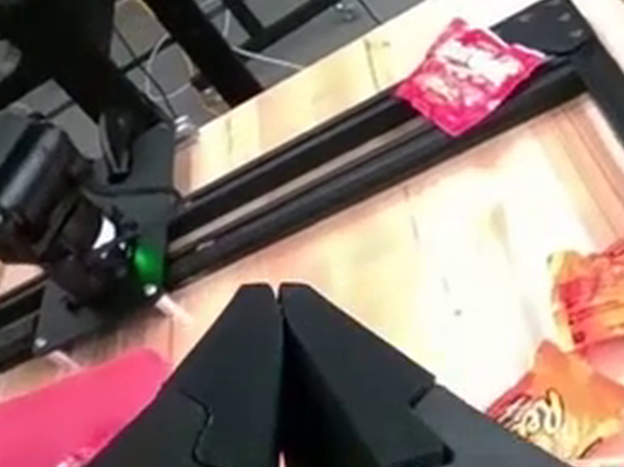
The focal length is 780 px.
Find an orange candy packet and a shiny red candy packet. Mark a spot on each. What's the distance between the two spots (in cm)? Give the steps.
Orange candy packet: at (562, 408), depth ≈ 33.5 cm
Shiny red candy packet: at (475, 66), depth ≈ 49.5 cm
Gap across the image ≈ 17.2 cm
Depth gap = 49.5 - 33.5 = 16.0 cm
Total distance = √(gap across the image² + depth gap²) = √(17.2² + 16.0²) = 23.5 cm
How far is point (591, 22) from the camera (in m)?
0.500
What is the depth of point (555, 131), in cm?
46.0
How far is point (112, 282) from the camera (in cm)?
57.6
